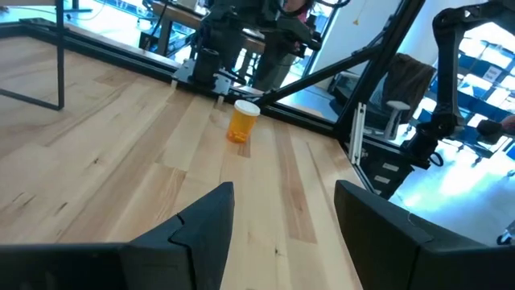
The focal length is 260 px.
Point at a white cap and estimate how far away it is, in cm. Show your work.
Pixel: (244, 105)
Endpoints: (234, 104), (260, 112)
Size in the image = √((260 - 234)² + (112 - 104)²) = 27 px
True size ≈ 4.6 cm
Depth = focal length × true size / size in the image = 260 × 4.6 / 27 = 44.3 cm
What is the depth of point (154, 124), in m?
0.414
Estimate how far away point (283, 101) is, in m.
0.694
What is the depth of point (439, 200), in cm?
274.6
